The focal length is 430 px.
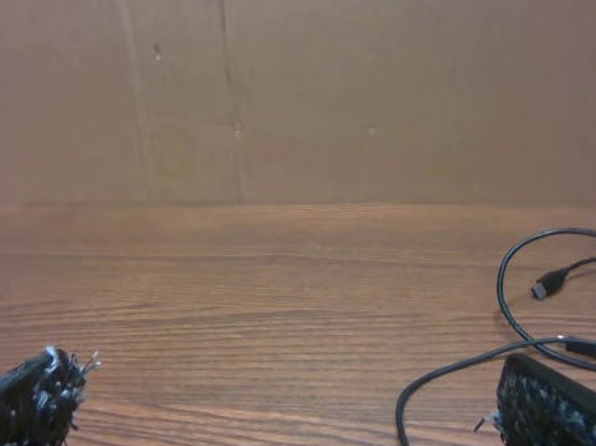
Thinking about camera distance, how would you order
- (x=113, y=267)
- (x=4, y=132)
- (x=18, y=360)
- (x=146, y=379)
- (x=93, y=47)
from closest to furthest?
(x=146, y=379), (x=18, y=360), (x=113, y=267), (x=93, y=47), (x=4, y=132)

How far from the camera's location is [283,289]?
446 mm

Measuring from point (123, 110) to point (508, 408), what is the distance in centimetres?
64.3

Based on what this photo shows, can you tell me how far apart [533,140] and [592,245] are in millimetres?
159

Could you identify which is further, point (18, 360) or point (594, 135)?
point (594, 135)

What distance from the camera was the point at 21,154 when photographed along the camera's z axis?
67.2 cm

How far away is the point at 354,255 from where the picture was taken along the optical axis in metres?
0.503

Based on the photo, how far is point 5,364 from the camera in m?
0.365

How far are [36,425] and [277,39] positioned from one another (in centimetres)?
55.4

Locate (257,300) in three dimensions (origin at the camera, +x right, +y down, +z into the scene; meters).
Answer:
(-0.041, 0.078, 0.432)

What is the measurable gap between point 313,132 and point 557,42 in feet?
1.056

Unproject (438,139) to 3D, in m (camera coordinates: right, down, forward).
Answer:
(0.193, -0.116, 0.585)

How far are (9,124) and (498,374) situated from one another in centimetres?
73.8

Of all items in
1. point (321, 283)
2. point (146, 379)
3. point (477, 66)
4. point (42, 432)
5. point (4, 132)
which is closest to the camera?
point (42, 432)

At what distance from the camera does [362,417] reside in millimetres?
300

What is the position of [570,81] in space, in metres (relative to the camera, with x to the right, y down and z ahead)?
(0.345, -0.179, 0.534)

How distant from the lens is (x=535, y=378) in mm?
82

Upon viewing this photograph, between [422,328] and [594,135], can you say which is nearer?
[422,328]

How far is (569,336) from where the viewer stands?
348 mm

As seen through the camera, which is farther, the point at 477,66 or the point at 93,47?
the point at 93,47

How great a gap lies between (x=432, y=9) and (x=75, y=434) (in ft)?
1.869

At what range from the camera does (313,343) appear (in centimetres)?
37.2

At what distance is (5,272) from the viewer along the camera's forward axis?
1.659 ft
